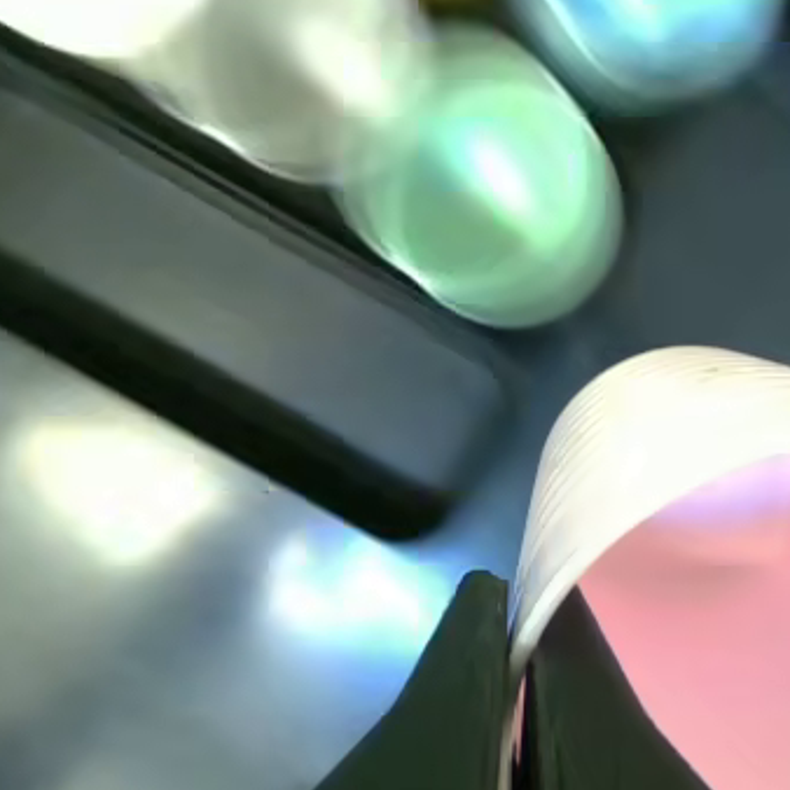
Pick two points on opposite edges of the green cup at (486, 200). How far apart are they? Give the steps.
Real size: about 7.4 cm
Endpoints: (420, 284), (569, 98)
Apparent size = sqrt((569 - 420)^2 + (284 - 98)^2) = 238 px
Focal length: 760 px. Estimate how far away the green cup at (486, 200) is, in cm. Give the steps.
Distance from the camera = focal length * real size / apparent size = 760 * 7.4 / 238 = 23.6 cm
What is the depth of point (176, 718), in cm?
32.7
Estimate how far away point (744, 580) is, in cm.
15.9
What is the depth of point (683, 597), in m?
0.157
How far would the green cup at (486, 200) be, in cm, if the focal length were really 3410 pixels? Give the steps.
Distance from the camera = focal length * real size / apparent size = 3410 * 7.4 / 238 = 106.0 cm
